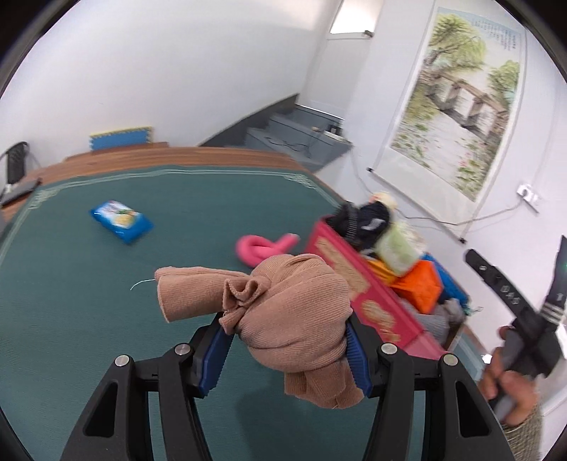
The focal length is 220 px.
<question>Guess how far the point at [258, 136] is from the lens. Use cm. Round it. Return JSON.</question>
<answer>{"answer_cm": 177}</answer>
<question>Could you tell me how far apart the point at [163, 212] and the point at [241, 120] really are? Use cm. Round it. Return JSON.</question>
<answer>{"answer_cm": 191}</answer>
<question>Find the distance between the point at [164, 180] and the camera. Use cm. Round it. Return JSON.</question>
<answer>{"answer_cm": 39}</answer>
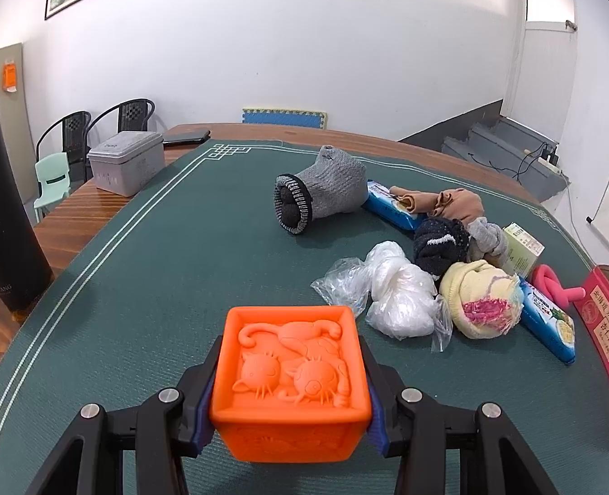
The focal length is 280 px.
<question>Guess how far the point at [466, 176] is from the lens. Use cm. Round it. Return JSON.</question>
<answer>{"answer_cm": 52}</answer>
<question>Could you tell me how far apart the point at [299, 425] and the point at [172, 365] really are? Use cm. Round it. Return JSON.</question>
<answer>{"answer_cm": 11}</answer>
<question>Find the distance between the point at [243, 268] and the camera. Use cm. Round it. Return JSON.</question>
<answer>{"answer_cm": 22}</answer>
